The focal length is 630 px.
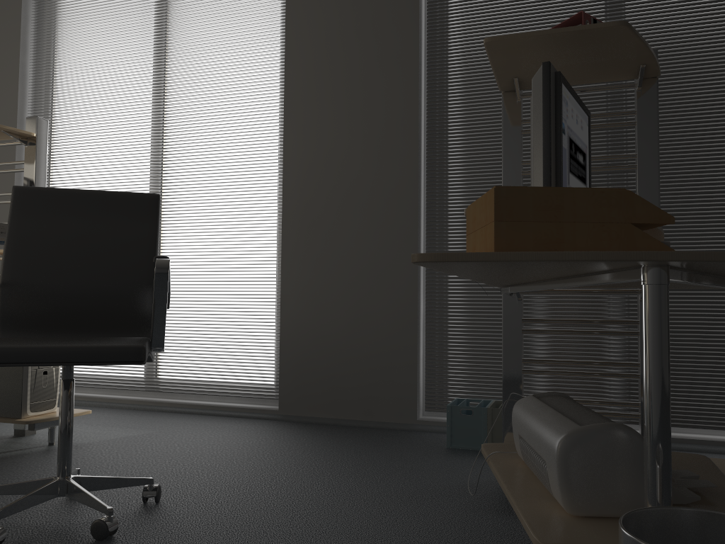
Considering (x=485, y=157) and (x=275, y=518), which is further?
(x=485, y=157)

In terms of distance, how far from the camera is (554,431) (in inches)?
45.6

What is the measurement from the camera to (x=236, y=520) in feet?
6.17

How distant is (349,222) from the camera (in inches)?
136

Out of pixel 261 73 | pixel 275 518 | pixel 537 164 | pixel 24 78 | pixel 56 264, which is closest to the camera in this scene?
pixel 537 164

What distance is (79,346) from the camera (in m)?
1.64

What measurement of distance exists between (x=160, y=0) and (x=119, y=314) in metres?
2.76

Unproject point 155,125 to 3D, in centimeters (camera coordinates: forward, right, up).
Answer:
(402, -133, 94)

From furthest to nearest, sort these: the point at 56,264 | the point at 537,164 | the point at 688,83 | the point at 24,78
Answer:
1. the point at 24,78
2. the point at 688,83
3. the point at 56,264
4. the point at 537,164

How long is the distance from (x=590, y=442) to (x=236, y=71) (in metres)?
3.33

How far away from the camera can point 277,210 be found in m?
3.68

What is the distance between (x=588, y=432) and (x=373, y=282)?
234 cm

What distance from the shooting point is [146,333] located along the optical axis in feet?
7.08

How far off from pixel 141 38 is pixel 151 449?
8.84 feet

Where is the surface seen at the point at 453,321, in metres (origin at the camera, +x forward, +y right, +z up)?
(3.32, 0.48, -0.26)

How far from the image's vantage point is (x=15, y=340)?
1.65 m

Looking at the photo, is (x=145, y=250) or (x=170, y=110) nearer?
(x=145, y=250)

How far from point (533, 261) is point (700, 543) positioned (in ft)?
1.49

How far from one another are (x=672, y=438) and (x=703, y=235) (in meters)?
0.96

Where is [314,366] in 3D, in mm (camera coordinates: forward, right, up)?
(3485, -269, -525)

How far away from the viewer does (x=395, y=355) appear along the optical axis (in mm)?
3341

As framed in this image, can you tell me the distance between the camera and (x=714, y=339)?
2931 mm

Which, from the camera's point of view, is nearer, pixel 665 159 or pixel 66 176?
pixel 665 159
